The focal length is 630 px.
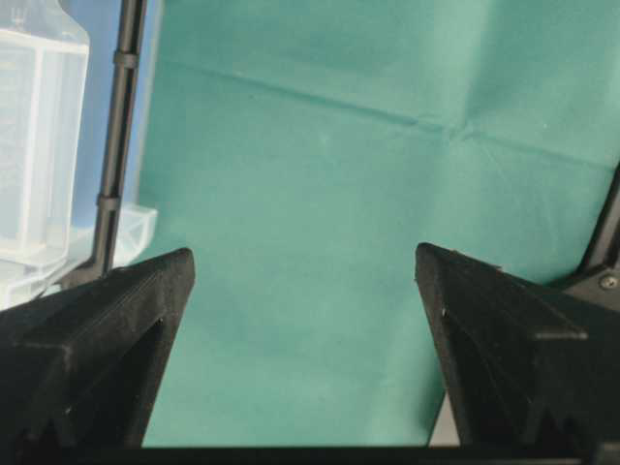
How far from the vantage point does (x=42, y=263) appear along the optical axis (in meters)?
0.209

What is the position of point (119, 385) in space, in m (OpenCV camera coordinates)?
(-0.037, 0.028, 0.124)

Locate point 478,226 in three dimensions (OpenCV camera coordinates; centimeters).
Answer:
(9.7, -0.8, 35.5)

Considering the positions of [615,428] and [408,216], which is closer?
[615,428]

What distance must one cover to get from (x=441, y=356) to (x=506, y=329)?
0.126ft

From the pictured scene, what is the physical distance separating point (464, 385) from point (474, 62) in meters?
0.245

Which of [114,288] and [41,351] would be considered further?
[114,288]

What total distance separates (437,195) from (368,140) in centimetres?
4.9

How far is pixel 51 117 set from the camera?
0.648 ft

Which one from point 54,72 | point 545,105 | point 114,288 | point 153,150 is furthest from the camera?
point 153,150

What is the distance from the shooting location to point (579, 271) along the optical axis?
13.78 inches

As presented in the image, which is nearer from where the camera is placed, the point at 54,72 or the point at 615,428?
the point at 615,428

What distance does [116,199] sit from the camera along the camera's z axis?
10.48 inches

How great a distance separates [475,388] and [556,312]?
2.9 cm

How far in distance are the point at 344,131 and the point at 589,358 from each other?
0.904 feet

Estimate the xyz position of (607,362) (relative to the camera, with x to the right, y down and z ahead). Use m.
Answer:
(0.040, 0.016, 0.084)

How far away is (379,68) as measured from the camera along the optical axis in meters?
0.337

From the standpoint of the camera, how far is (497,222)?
0.353m

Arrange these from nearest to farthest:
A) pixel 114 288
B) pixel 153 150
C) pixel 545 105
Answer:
pixel 114 288, pixel 545 105, pixel 153 150

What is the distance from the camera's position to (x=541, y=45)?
325mm

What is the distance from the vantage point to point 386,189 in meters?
0.355

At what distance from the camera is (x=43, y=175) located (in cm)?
20.2

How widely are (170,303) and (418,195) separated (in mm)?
235
